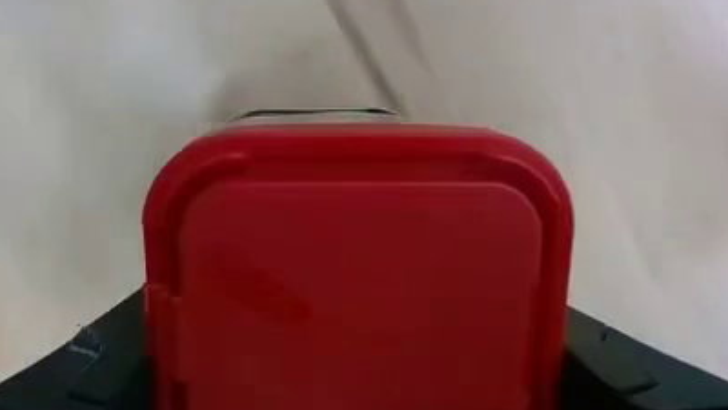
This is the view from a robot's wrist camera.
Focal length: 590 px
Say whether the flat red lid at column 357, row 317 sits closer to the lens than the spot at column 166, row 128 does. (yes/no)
yes
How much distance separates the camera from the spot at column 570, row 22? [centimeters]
16.4 centimeters
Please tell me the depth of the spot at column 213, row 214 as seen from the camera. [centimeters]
6.6 centimeters
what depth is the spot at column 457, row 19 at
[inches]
6.3 inches
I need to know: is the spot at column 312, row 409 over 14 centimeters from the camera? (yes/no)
no
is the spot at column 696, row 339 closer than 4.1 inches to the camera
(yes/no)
no
